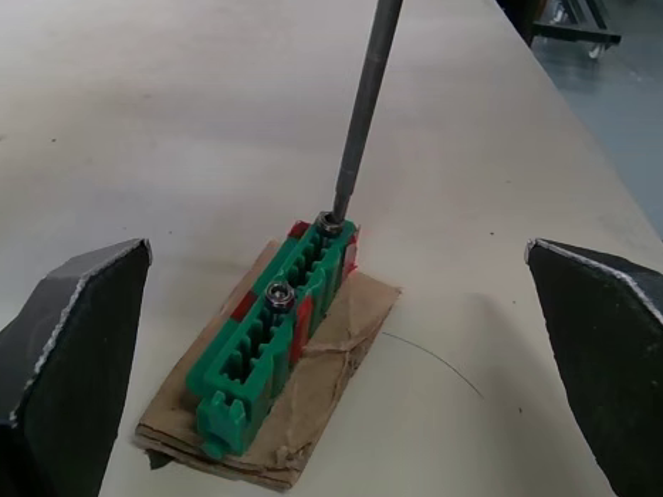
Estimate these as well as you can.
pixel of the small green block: (x=276, y=325)
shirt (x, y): not in this picture
